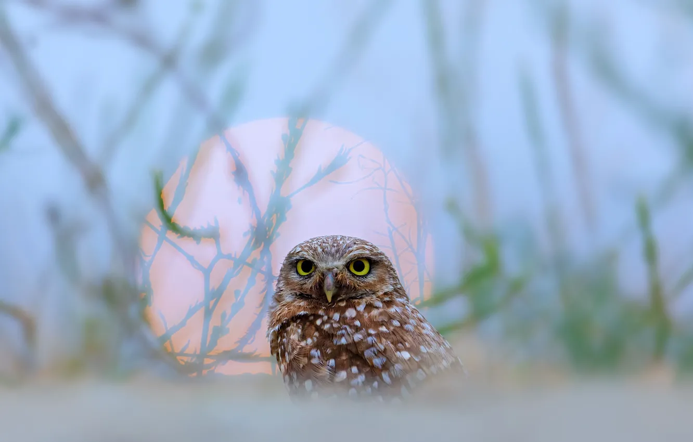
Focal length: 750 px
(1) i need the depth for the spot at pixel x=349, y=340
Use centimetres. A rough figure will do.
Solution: About 51 cm from the camera.
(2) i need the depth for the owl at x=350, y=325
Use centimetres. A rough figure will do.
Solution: About 53 cm from the camera.
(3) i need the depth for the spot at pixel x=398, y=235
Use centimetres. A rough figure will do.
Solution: About 63 cm from the camera.
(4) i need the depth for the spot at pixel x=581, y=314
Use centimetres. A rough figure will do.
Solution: About 41 cm from the camera.
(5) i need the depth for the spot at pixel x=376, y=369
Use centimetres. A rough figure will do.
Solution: About 50 cm from the camera.
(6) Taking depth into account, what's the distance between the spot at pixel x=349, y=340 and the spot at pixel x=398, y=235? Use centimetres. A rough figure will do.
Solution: roughly 14 cm
